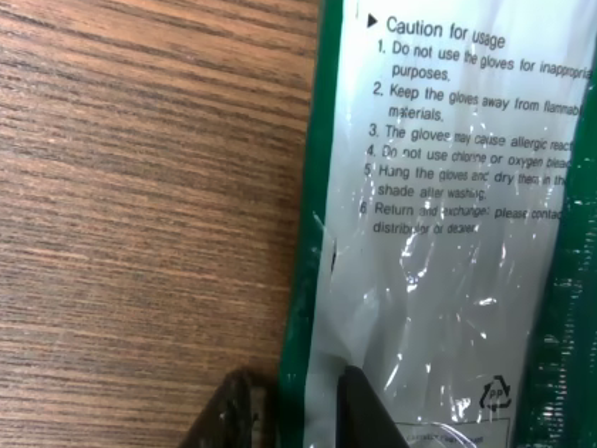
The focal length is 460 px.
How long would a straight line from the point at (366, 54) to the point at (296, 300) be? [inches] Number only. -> 2.0
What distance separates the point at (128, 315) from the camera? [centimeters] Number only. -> 9.1
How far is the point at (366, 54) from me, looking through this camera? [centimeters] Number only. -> 8.7
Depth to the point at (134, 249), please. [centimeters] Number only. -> 8.9
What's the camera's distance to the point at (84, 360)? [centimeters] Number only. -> 9.0
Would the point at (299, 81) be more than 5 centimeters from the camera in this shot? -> yes
